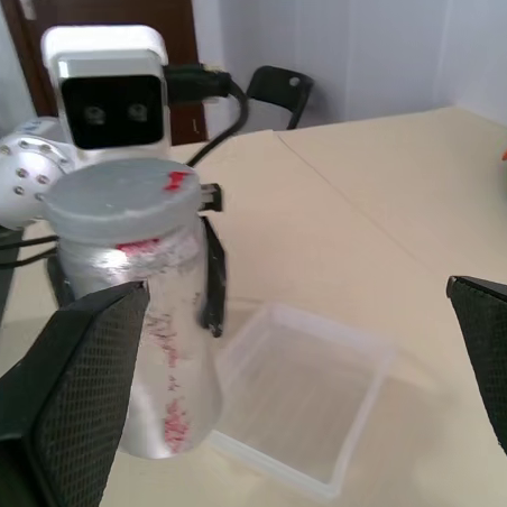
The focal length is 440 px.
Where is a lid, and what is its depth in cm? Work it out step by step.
Pixel: (119, 201)
Endpoints: (44, 210), (199, 192)
Apparent size = sqrt((199 - 44)**2 + (210 - 192)**2) = 156 px
Physical size ~ 5.2 cm
Distance = focal length * physical size / apparent size = 440 * 5.2 / 156 = 14.7 cm
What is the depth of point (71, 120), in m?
0.190
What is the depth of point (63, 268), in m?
0.157
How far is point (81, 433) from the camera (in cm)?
6.7
